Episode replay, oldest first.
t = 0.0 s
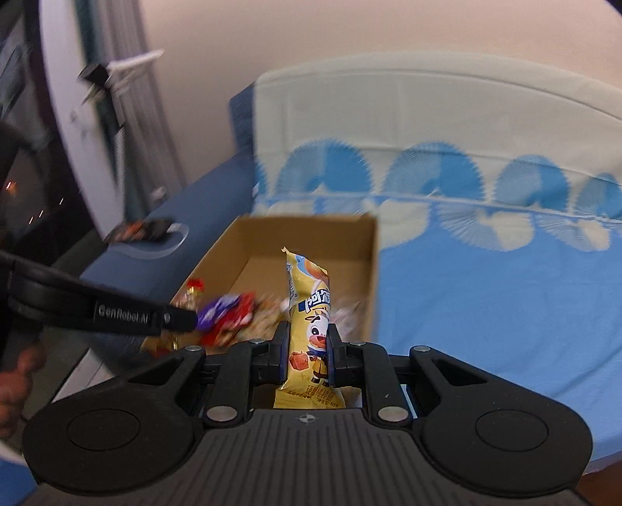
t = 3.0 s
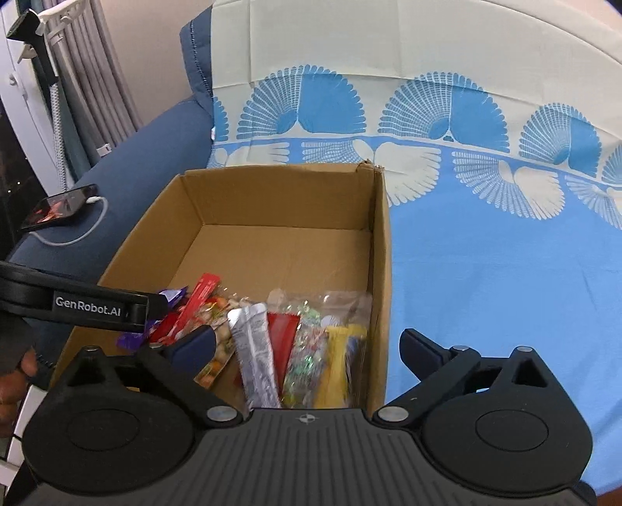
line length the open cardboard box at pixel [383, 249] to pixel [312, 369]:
12.4 centimeters
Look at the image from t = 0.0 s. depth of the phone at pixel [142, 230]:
50.5 centimeters
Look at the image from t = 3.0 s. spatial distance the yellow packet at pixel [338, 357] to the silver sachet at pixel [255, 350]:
8.0 centimeters
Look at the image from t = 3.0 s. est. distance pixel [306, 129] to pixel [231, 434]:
54.9 centimeters
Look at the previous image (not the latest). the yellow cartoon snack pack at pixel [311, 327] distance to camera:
12.9 centimeters
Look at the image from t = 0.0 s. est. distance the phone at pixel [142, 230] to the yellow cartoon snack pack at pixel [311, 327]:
50.9 centimeters
